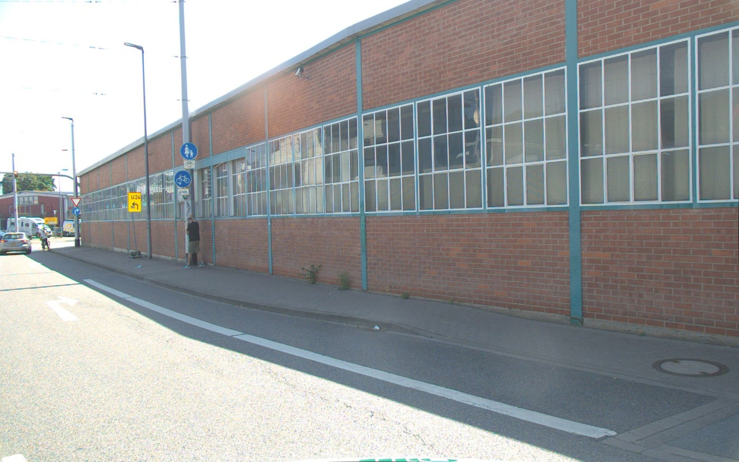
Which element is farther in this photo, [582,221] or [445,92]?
[445,92]

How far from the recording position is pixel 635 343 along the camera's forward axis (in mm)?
7777

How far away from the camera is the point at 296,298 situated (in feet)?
41.9

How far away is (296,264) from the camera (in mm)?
15821

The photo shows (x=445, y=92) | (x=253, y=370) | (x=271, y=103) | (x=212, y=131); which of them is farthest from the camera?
(x=212, y=131)

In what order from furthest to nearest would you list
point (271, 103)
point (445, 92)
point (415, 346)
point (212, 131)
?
point (212, 131)
point (271, 103)
point (445, 92)
point (415, 346)

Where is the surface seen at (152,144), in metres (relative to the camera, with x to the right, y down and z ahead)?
(-10.38, -3.66, 28.87)

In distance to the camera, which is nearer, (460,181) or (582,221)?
(582,221)

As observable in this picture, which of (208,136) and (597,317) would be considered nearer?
(597,317)

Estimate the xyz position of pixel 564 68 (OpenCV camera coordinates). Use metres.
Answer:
(2.75, -2.21, 9.07)

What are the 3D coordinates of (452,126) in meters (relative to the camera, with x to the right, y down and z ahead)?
(1.43, -1.80, 11.58)

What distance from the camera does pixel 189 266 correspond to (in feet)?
70.8

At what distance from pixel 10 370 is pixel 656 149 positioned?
27.5 ft

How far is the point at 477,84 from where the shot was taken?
1038cm

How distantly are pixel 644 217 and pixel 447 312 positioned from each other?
135 inches

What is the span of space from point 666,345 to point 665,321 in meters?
0.56

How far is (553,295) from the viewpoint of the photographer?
940 cm

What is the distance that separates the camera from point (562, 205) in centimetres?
918

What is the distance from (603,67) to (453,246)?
3826 mm

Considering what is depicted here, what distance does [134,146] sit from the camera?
31229mm

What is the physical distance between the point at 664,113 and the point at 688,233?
1576mm

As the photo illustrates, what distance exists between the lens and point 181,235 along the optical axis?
2515 cm

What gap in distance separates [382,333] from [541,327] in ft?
7.67
